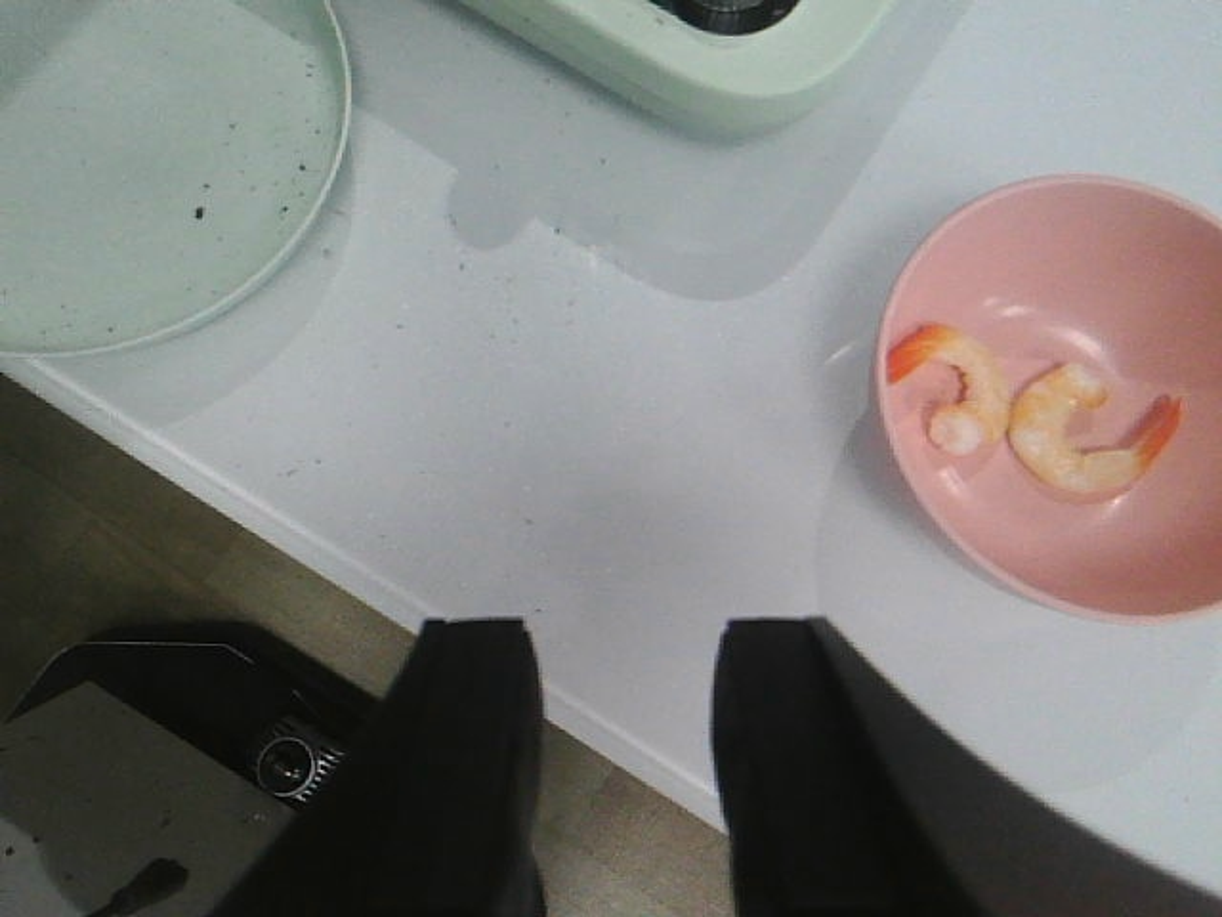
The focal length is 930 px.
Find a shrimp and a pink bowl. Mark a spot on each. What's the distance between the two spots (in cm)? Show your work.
Shrimp: at (974, 421), depth ≈ 31.1 cm
Pink bowl: at (1083, 268), depth ≈ 31.3 cm
Gap across the image ≈ 6.3 cm
Depth gap = 31.3 - 31.1 = 0.2 cm
Total distance = sqrt(gap across the image^2 + depth gap^2) = sqrt(6.3^2 + 0.2^2) = 6.3 cm
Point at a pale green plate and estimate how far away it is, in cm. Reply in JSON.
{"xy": [176, 128], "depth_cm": 34.0}
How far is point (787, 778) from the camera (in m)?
0.081
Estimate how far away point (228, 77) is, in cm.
34.7
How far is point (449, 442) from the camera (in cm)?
31.7
